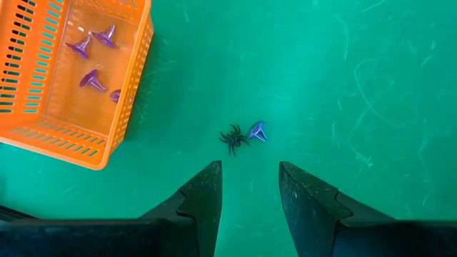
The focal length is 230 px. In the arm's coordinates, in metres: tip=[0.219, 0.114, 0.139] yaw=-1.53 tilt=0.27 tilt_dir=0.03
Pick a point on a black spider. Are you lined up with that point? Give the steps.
Black spider: pixel (232, 137)
Where the gripper would land: (240, 138)
Error right in the picture ≈ -0.009 m
Error up in the picture ≈ 0.001 m
Picture right, in the arm's axes = (cos(yaw), sin(yaw)) = (cos(-1.53), sin(-1.53)) = (0.041, -0.999)
Picture up, in the arm's axes = (-sin(yaw), cos(yaw)) = (0.999, 0.041)
Move = error right × picture right + error up × picture up = -0.009 × (0.041, -0.999) + 0.001 × (0.999, 0.041) = (0.001, 0.009) m
Goal = tip + move = (0.219, 0.114) + (0.001, 0.009) = (0.220, 0.123) m
Length of the move = √(0.001² + 0.009²) = 0.009 m
Lined up (within 0.02 m)? 0.009 < 0.02, so yes
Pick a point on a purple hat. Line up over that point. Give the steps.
Purple hat: pixel (258, 131)
Where the gripper would land: (240, 138)
Error right in the picture ≈ 0.019 m
Error up in the picture ≈ 0.008 m
Picture right, in the arm's axes = (cos(yaw), sin(yaw)) = (cos(-1.53), sin(-1.53)) = (0.041, -0.999)
Picture up, in the arm's axes = (-sin(yaw), cos(yaw)) = (0.999, 0.041)
Move = error right × picture right + error up × picture up = 0.019 × (0.041, -0.999) + 0.008 × (0.999, 0.041) = (0.009, -0.019) m
Goal = tip + move = (0.219, 0.114) + (0.009, -0.019) = (0.228, 0.095) m
Length of the move = √(0.009² + (-0.019)²) = 0.021 m
Already lined up (within 0.02 m)? 0.021 ≥ 0.02, so no
